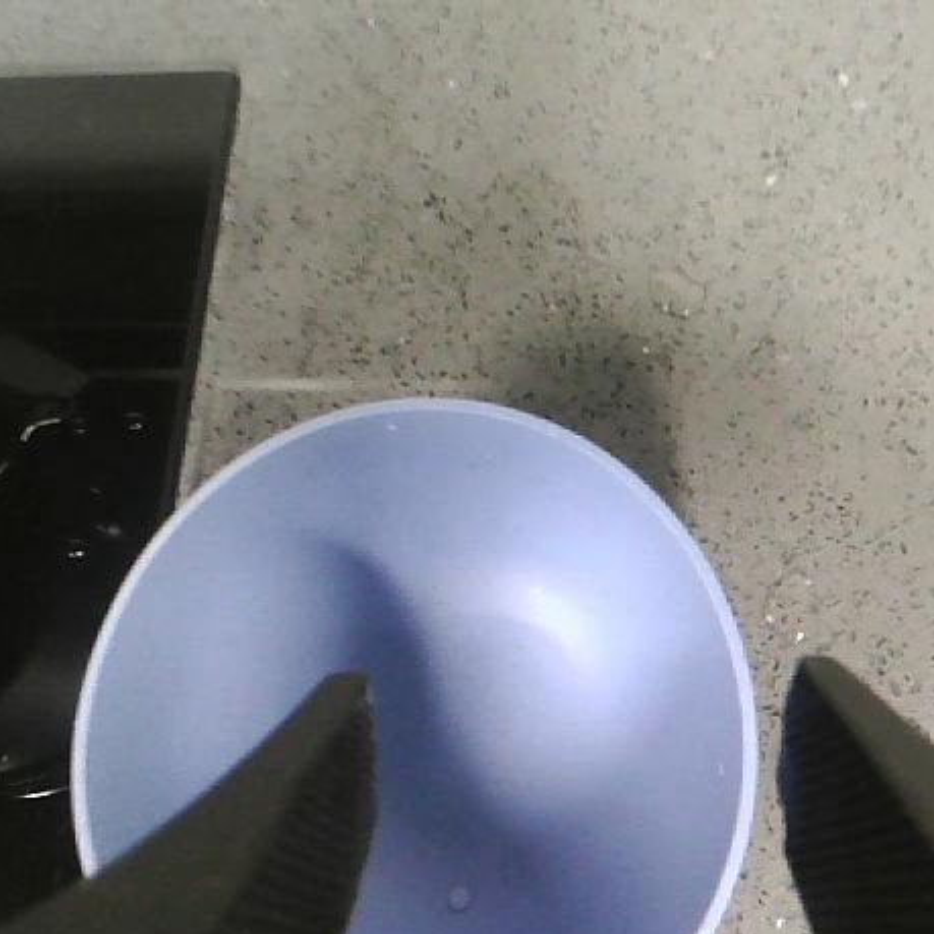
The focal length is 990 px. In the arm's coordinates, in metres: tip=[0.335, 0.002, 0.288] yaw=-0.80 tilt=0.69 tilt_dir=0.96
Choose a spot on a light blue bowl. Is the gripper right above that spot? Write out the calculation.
Light blue bowl: at (452, 550)
Going straight down, the gripper lands at: (675, 761)
Gap right in the picture ≈ -0.062 m
Gap up in the picture ≈ 0.060 m
Picture right, in the arm's axes = (cos(yaw), sin(yaw)) = (cos(-0.80), sin(-0.80)) = (0.697, -0.717)
Picture up, in the arm's axes = (-sin(yaw), cos(yaw)) = (0.717, 0.697)
Move = gap right × picture right + gap up × picture up = -0.062 × (0.697, -0.717) + 0.060 × (0.717, 0.697) = (0.000, 0.086) m
Goal = tip + move = (0.335, 0.002) + (0.000, 0.086) = (0.335, 0.088) m
Length of the move = √(0.000² + 0.086²) = 0.086 m
Lined up (within 0.02 m)? 0.086 ≥ 0.02, so no
